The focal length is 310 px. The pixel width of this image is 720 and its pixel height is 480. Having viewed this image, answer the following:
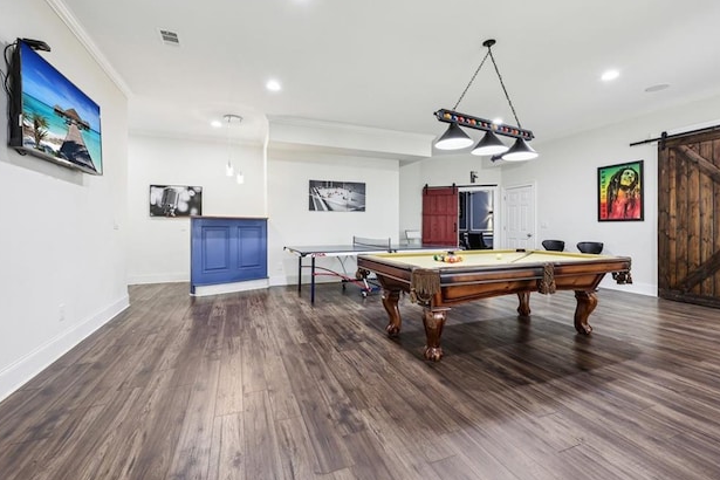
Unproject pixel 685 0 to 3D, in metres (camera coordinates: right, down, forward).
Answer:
(2.70, -1.99, 2.62)

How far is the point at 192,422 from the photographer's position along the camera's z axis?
177cm

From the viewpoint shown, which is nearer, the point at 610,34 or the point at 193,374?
the point at 193,374

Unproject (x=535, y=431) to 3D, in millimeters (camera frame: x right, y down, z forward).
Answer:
(943, 1029, 1705)

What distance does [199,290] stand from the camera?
16.3 ft

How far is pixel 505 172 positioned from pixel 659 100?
3312 mm

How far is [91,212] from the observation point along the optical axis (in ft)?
10.5

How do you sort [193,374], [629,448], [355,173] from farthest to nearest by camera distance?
[355,173]
[193,374]
[629,448]

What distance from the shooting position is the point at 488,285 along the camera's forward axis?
268 cm

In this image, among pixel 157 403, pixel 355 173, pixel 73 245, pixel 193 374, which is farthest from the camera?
pixel 355 173

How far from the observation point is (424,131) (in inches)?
240

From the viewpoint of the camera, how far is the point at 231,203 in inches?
266

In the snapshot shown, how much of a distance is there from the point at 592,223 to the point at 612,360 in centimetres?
421

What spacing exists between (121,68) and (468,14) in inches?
151

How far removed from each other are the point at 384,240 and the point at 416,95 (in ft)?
9.87

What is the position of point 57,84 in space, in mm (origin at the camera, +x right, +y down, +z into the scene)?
(-2420, -1242, 2475)

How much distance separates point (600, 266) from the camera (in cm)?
306

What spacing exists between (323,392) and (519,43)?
370 centimetres

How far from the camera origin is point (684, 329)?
3.41 meters

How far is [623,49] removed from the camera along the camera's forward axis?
3314mm

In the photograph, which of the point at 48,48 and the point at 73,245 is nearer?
the point at 48,48

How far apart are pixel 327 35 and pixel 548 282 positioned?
312 centimetres

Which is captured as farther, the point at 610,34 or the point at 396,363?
the point at 610,34
